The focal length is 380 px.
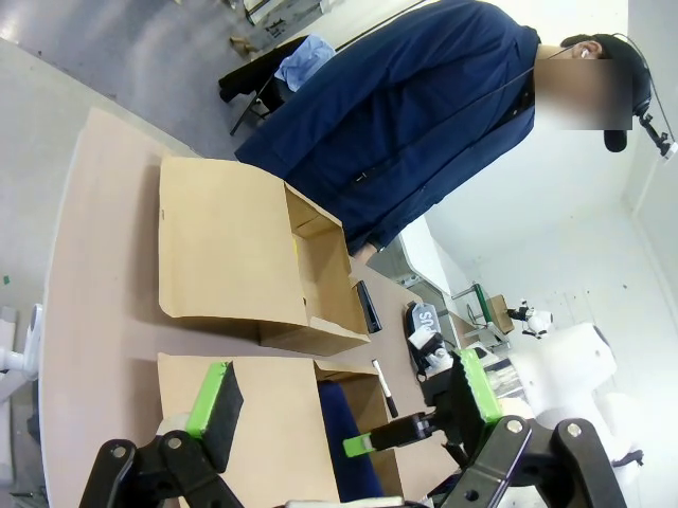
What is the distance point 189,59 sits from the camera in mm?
1989

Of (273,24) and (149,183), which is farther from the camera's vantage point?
(273,24)

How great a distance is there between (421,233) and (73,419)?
169.9 centimetres

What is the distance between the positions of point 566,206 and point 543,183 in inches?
17.00

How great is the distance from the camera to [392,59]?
638 mm

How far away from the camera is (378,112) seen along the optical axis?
74.0 centimetres

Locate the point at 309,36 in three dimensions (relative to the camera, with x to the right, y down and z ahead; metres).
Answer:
(-0.169, -1.289, 1.958)

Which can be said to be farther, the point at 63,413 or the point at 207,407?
the point at 63,413

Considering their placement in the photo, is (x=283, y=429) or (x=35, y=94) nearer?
(x=283, y=429)

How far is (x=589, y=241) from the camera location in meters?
3.13

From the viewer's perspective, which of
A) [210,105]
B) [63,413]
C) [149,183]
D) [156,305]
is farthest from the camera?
[210,105]

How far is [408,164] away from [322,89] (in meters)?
0.24

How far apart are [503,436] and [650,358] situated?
141.89 inches

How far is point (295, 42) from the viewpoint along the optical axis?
6.453 ft

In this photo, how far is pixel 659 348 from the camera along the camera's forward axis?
241.1cm

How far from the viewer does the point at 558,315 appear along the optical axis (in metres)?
3.04

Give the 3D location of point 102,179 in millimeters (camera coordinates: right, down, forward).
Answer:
(-273, -93, 378)

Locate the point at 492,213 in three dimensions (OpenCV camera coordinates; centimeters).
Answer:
(137.3, -41.7, 325.2)

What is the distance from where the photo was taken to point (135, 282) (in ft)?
1.23

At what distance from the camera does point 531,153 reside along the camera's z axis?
9.085ft

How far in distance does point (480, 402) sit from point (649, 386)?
355.9 centimetres

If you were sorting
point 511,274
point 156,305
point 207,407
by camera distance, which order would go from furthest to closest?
point 511,274 → point 156,305 → point 207,407

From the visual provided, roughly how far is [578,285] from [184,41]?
3693 mm
